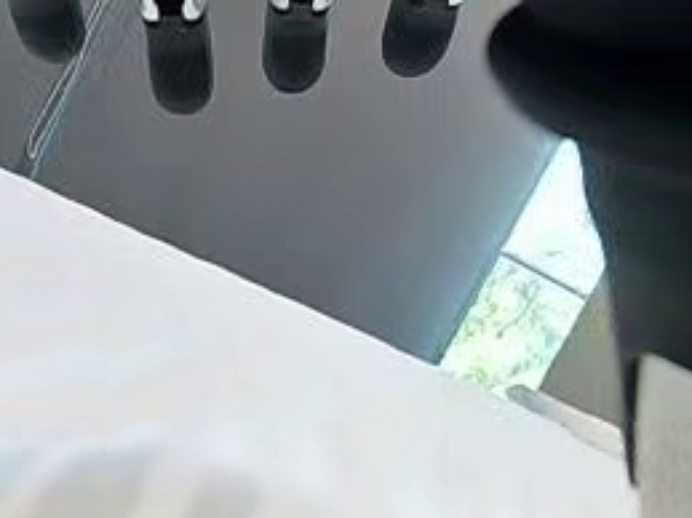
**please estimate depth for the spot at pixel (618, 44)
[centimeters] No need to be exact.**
6 cm, roughly.

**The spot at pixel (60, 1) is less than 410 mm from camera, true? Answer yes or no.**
yes

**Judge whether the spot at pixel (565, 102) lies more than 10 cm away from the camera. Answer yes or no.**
no

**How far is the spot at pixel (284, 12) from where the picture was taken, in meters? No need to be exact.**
Approximately 0.19 m.

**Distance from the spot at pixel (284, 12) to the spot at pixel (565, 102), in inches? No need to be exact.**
Looks like 5 in.

